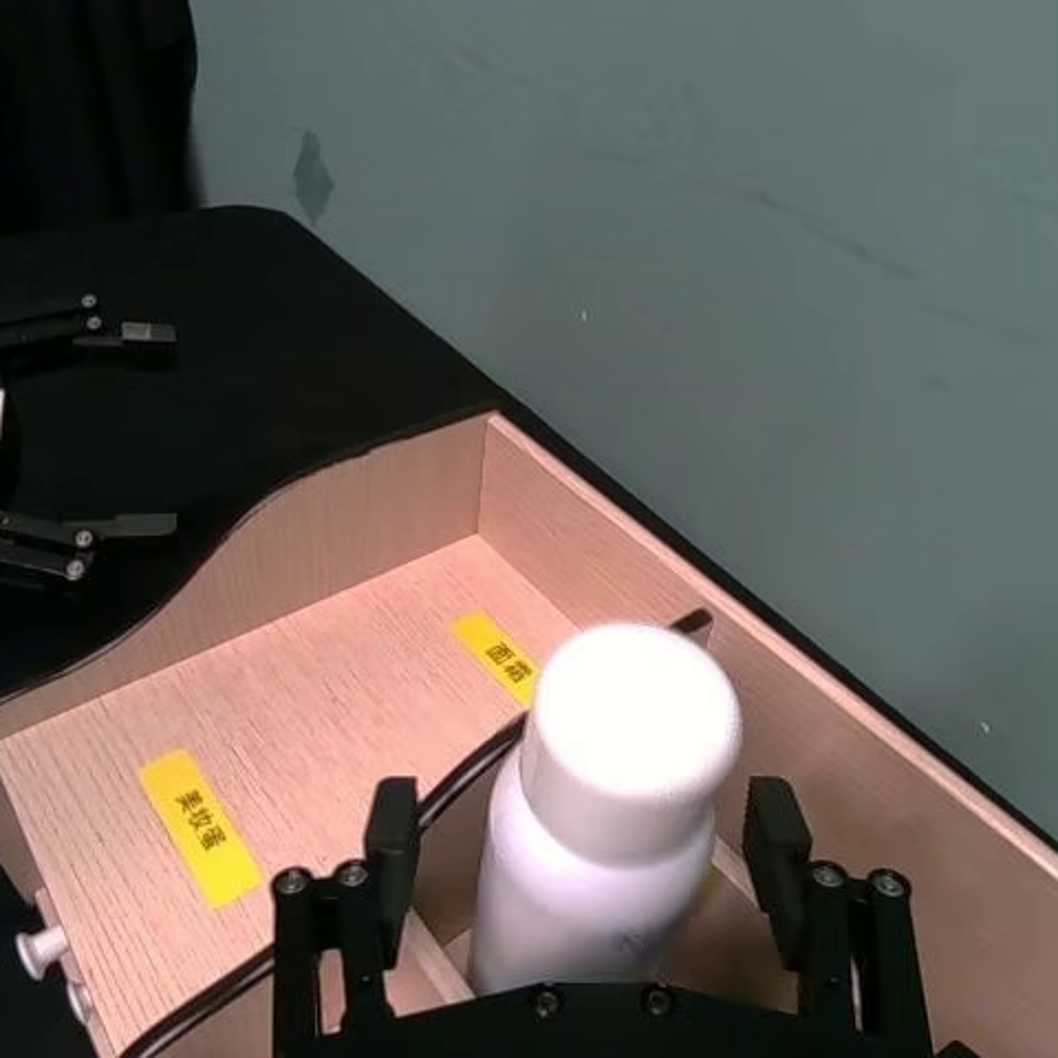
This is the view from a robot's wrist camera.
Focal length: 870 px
**What does the white cap at 629,750 measure across?**
0.033 meters wide.

**Depth to the white cap at 629,750, please.**
0.137 meters.

